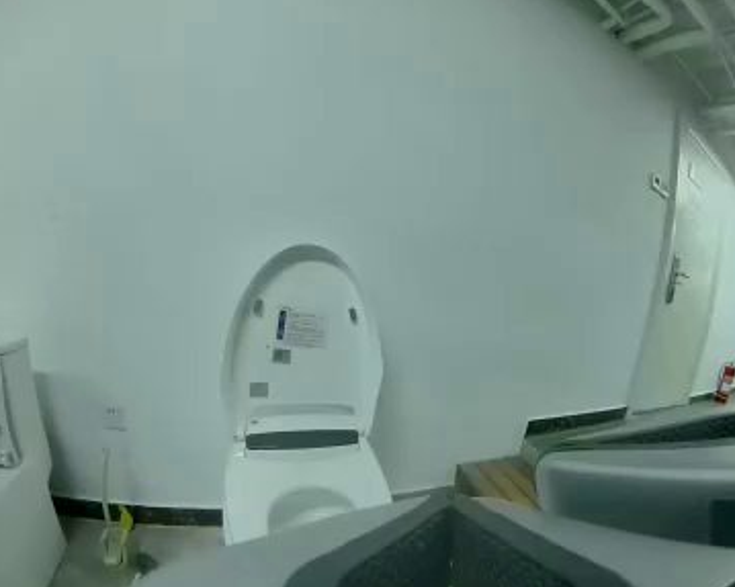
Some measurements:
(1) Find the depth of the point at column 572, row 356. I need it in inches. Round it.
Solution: around 49 in
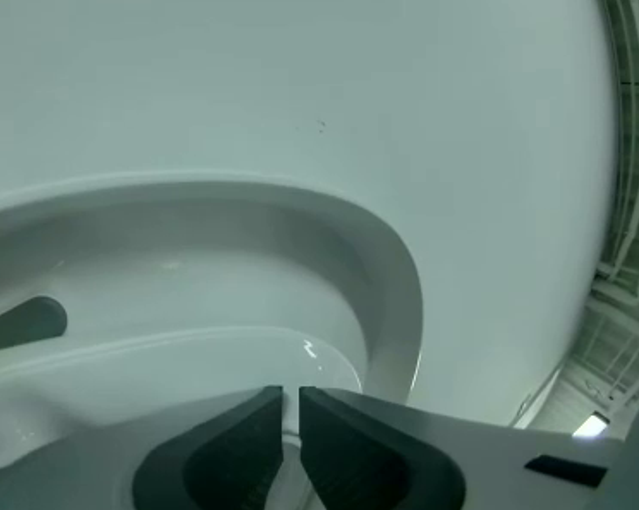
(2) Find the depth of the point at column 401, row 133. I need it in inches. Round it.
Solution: around 7 in
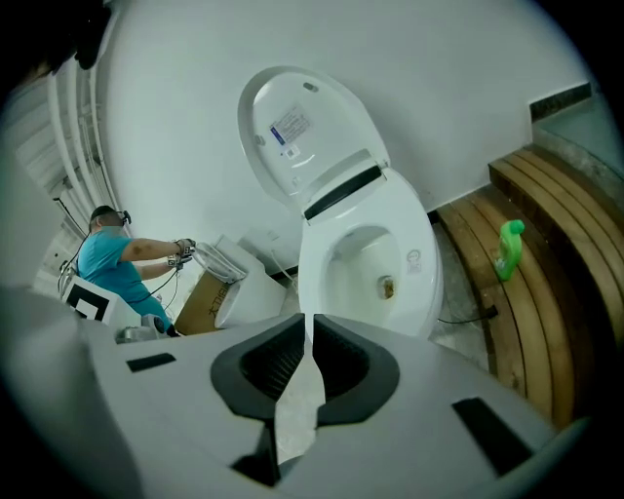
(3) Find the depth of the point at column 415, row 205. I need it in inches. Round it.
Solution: around 11 in
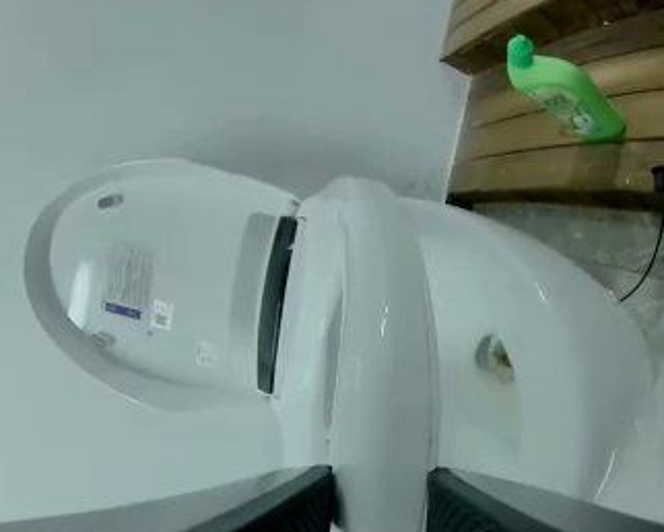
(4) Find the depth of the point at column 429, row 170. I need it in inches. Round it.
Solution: around 30 in
